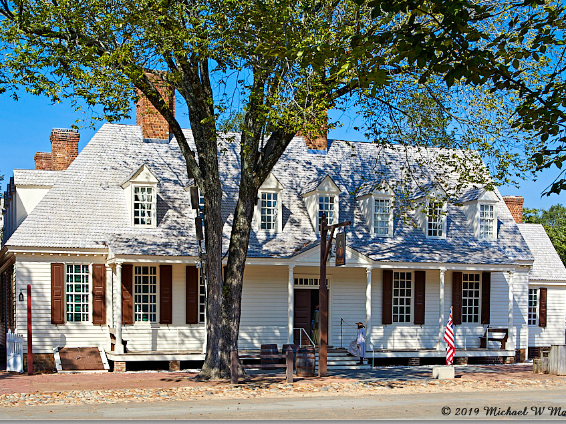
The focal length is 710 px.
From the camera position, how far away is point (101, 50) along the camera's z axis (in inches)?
574

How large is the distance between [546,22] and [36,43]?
29.9 feet

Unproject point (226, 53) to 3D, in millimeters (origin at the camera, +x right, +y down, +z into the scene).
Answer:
(-1095, -3053, 13598)

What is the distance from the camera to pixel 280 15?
1304cm

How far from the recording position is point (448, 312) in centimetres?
2266

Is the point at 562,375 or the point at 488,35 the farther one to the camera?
the point at 562,375

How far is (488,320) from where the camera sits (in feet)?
75.5

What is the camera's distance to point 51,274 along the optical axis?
19.4m

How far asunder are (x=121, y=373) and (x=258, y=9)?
34.1ft

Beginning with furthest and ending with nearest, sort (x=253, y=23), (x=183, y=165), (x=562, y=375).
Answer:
(x=183, y=165) → (x=562, y=375) → (x=253, y=23)

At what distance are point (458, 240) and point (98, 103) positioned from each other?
1368cm

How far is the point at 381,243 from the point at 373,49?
41.1 ft

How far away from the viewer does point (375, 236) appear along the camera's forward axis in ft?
74.4

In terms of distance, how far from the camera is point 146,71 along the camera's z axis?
14.2 m

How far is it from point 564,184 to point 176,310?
1295 cm

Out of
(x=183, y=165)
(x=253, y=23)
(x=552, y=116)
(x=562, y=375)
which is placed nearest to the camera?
(x=552, y=116)

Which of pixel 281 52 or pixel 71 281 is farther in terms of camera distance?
pixel 71 281

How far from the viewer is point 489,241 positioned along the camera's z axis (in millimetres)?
23816

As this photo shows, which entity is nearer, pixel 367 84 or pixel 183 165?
pixel 367 84

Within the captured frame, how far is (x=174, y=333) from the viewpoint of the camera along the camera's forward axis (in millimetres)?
20190

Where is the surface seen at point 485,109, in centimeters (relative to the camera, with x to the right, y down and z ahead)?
(428, -216, 1492)

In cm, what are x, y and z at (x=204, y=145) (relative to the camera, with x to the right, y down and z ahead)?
(-174, -149, 1572)

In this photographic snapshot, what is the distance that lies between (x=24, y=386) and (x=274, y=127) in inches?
307
